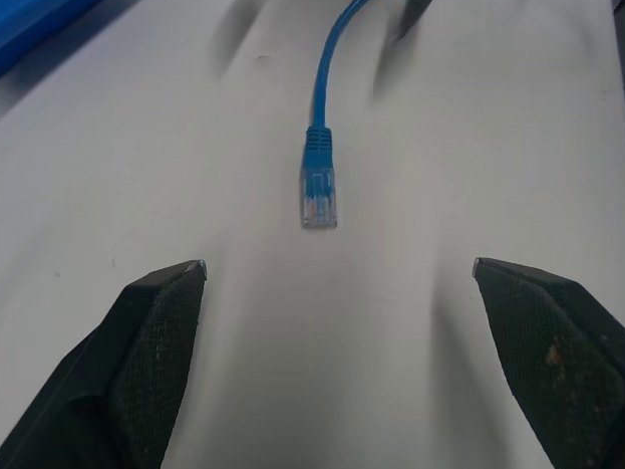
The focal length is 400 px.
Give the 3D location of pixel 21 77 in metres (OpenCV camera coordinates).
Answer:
(-0.133, -0.072, 0.177)

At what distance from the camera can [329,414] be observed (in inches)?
4.18

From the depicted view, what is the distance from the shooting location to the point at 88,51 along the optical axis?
189 millimetres

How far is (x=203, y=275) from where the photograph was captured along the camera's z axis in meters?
0.101

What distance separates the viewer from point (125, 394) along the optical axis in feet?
0.197

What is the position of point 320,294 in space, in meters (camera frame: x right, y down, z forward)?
(0.002, 0.019, 0.125)

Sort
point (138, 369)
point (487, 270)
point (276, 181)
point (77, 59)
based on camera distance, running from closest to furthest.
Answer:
point (138, 369), point (487, 270), point (276, 181), point (77, 59)

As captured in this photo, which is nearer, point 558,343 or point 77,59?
point 558,343

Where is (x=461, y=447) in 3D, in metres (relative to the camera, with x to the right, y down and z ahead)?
(0.039, 0.056, 0.103)

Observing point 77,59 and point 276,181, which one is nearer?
point 276,181

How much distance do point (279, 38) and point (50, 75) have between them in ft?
0.355

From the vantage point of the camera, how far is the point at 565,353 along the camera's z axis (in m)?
0.067

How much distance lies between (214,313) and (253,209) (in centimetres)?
4.0

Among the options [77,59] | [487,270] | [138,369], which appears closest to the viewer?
[138,369]

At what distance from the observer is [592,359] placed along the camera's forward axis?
6.1 centimetres

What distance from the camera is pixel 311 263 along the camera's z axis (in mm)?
131

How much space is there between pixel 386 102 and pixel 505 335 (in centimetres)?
11.7

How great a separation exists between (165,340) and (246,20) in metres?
0.184

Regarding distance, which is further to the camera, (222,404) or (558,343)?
(222,404)

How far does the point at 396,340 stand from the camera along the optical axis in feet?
0.388

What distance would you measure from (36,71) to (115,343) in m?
0.178

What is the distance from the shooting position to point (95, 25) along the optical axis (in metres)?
0.200
